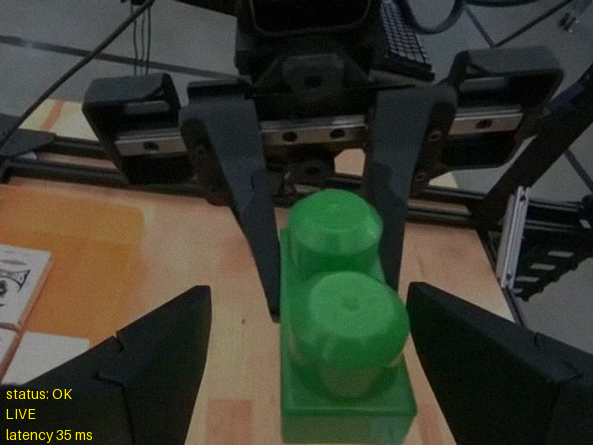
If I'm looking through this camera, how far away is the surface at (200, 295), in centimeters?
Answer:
9.6 cm
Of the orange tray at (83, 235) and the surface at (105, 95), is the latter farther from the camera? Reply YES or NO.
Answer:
NO
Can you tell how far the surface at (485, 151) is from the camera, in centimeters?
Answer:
19.3 cm
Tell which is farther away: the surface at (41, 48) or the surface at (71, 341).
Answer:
The surface at (41, 48)
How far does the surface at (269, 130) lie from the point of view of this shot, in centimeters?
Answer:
17.0 cm
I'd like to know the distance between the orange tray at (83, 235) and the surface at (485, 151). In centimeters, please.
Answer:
47.3 cm
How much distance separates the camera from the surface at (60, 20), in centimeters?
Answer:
228.9 cm
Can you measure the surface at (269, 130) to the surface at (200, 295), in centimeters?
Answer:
9.4 cm
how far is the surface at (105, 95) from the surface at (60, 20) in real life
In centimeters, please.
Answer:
277.6 cm
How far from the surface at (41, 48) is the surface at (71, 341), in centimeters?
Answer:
232.8 cm
